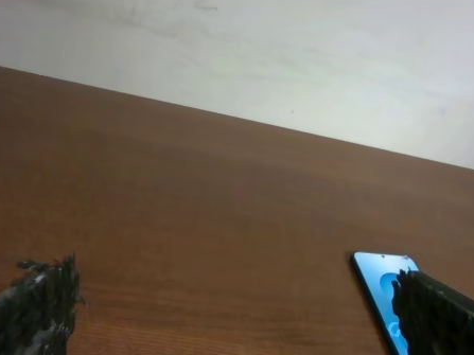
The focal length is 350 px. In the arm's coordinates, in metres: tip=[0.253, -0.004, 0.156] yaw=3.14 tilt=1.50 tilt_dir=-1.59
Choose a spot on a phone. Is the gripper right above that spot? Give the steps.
Phone: pixel (378, 266)
Where the gripper would land: below the picture
Gap right in the picture ≈ 0.181 m
Gap up in the picture ≈ 0.192 m
Picture right, in the arm's axes = (cos(yaw), sin(yaw)) = (cos(3.14), sin(3.14)) = (-1.000, 0.002)
Picture up, in the arm's axes = (-sin(yaw), cos(yaw)) = (-0.002, -1.000)
Move = gap right × picture right + gap up × picture up = 0.181 × (-1.000, 0.002) + 0.192 × (-0.002, -1.000) = (-0.181, -0.192) m
Goal = tip + move = (0.253, -0.004) + (-0.181, -0.192) = (0.072, -0.196) m
Distance to move = √((-0.181)² + (-0.192)²) = 0.264 m
Lined up (within 0.02 m)? 0.264 ≥ 0.02, so no
